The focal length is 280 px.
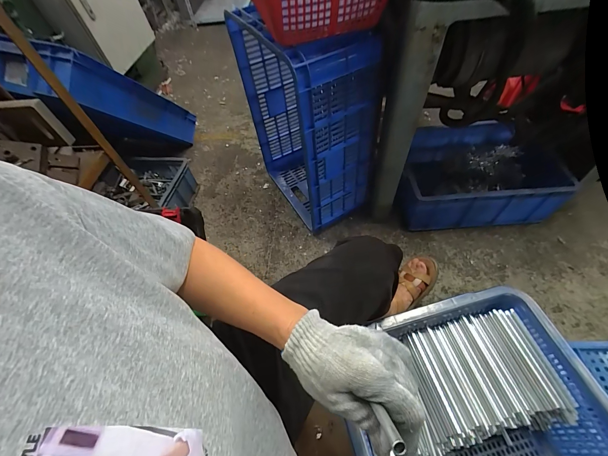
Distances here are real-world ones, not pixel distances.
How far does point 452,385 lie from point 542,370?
14.0 cm

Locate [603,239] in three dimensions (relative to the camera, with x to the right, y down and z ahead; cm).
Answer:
(100.2, 3.7, 93.9)

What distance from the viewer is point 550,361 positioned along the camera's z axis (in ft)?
1.443

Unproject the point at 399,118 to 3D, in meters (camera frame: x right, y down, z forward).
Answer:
(0.242, -0.278, 0.713)

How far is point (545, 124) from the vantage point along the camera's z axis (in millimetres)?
982

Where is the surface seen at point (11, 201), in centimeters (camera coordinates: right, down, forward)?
(-17.4, -1.6, 16.7)

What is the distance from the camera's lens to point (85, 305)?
0.571 feet

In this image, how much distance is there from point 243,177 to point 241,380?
111.0 cm

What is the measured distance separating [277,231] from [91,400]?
0.929 meters

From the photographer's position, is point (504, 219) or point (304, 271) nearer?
point (304, 271)

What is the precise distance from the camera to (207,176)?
1.310 metres

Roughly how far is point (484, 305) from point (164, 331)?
0.500 meters

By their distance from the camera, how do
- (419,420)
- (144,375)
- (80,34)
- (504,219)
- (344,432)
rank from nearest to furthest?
(144,375)
(419,420)
(344,432)
(504,219)
(80,34)

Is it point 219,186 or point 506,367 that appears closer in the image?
point 506,367

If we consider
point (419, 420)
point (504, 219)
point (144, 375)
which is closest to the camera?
point (144, 375)

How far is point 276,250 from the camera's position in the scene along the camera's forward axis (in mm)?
1009

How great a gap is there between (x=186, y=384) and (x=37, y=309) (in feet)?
0.343

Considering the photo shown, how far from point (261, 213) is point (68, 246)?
0.958 m

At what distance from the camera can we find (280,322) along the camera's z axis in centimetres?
28.1

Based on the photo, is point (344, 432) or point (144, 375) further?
point (344, 432)

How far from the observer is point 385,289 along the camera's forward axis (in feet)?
1.380

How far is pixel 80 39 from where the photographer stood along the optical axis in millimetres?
1136

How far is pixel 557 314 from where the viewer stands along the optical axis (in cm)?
79.9
